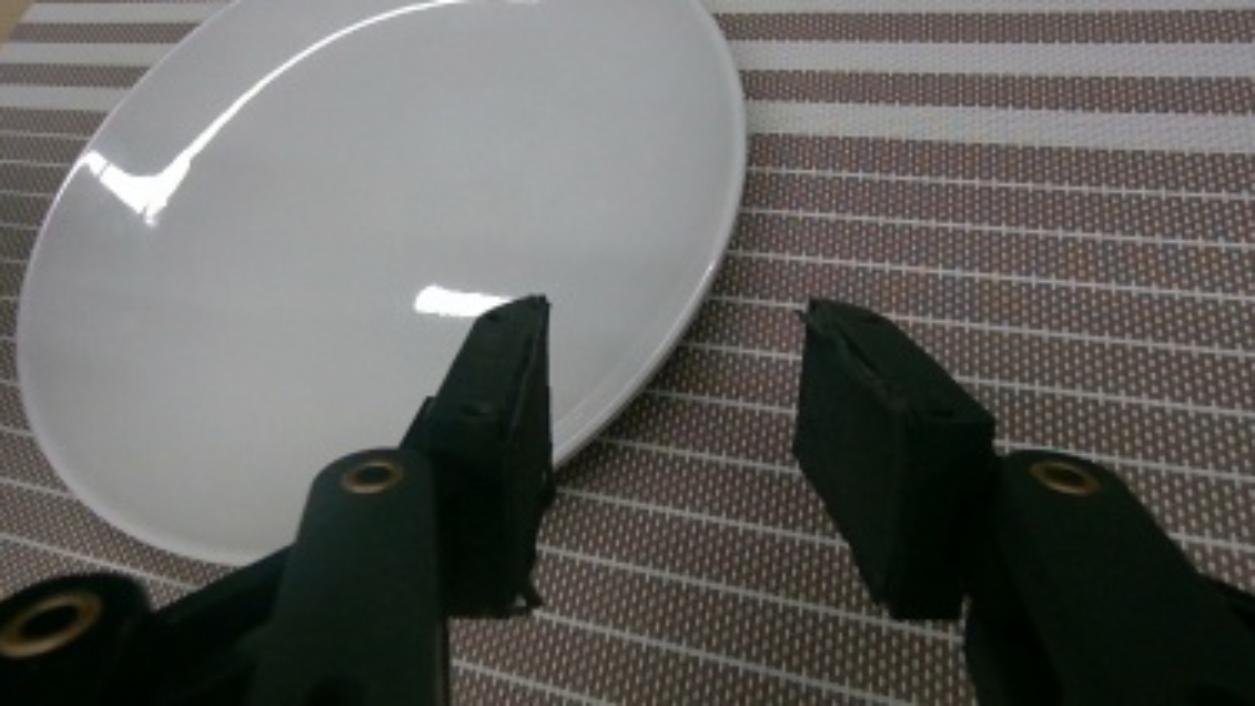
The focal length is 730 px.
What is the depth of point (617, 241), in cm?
17.8
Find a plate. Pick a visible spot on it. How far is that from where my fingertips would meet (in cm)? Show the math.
Where the fingertips would meet: pixel (671, 348), depth ≈ 11.2 cm
Plate: pixel (431, 138), depth ≈ 21.3 cm
Ahead = object depth − fingertip depth = 21.3 − 11.2 = 10.1 cm
Right of the fingertips ≈ -6.3 cm
Down from the fingertips ≈ -5.6 cm
Total distance = √(ahead² + right² + down²) = √(10.1² + (-6.3)² + (-5.6)²) = 13.2 cm
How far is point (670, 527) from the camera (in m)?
0.150
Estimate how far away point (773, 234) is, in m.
0.177
